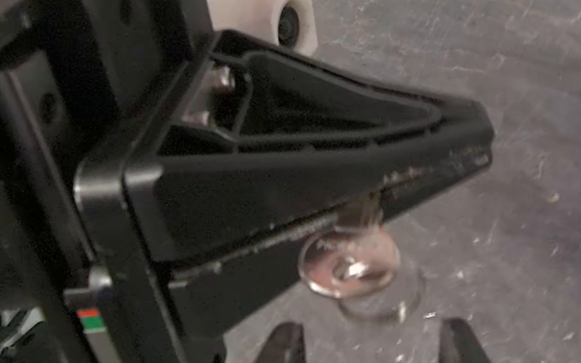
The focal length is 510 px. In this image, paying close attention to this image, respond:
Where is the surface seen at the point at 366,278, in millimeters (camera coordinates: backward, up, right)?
(-113, -18, 17)

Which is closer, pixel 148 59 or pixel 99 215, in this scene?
pixel 99 215

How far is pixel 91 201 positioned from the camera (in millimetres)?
99

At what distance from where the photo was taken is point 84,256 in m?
0.11

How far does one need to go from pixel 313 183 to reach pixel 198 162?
2.3 cm

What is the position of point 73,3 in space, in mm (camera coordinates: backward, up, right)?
(-101, 33, -41)

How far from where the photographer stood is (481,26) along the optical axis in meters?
0.49

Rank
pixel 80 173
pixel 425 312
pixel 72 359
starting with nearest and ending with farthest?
1. pixel 80 173
2. pixel 72 359
3. pixel 425 312

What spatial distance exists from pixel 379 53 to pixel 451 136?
0.44 meters

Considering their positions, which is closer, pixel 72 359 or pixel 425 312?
pixel 72 359

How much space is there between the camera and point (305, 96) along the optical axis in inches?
5.42

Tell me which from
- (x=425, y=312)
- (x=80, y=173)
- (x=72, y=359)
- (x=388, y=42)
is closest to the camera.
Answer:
(x=80, y=173)

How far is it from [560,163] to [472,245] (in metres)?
0.10

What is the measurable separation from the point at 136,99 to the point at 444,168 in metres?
0.07

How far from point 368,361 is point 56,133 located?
0.33 metres

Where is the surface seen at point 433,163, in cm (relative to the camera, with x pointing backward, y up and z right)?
(-11.5, 0.4, 3.3)

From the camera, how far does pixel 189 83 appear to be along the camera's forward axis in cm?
12.1

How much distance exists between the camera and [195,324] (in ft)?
0.39

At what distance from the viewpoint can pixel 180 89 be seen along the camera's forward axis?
119mm

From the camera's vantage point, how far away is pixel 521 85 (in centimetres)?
43.4

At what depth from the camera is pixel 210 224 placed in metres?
0.10

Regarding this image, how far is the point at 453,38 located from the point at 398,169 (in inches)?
17.12
